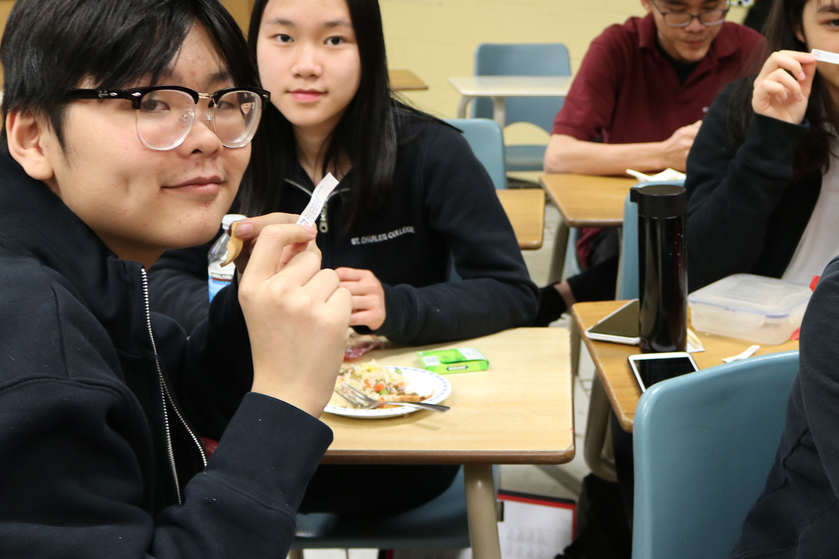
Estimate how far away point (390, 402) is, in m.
1.604
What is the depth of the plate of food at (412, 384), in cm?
164.3
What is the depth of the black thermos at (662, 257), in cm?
182.4
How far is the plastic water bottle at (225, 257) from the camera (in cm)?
194.1
